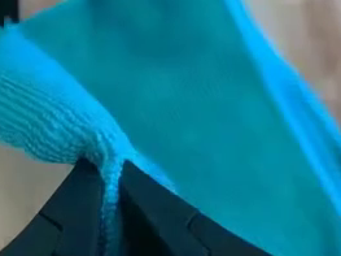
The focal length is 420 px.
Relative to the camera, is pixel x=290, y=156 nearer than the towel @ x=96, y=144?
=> no
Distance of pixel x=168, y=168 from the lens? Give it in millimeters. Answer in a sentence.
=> Pixel x=168, y=168 has a depth from the camera of 169 mm.
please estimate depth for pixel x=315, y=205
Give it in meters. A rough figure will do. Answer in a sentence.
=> Measured from the camera, pixel x=315, y=205 is 0.17 m away.
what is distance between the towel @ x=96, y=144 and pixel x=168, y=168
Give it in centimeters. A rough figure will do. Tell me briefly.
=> Straight-line distance, the towel @ x=96, y=144 to pixel x=168, y=168: 7 cm.
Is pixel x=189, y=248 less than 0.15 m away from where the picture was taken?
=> yes
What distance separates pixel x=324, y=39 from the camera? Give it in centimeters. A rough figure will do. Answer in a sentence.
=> Pixel x=324, y=39 lies at roughly 19 cm from the camera.
